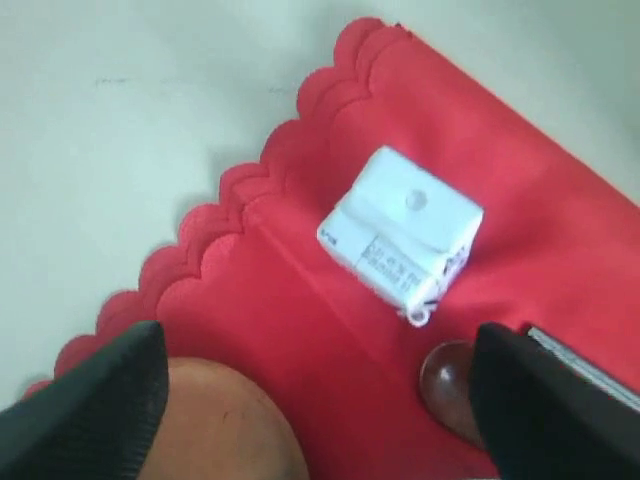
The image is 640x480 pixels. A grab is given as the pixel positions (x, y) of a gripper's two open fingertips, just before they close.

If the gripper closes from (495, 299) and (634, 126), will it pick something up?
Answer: No

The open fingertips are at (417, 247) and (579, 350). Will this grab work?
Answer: No

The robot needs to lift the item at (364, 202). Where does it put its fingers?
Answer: [[332, 183], [472, 283]]

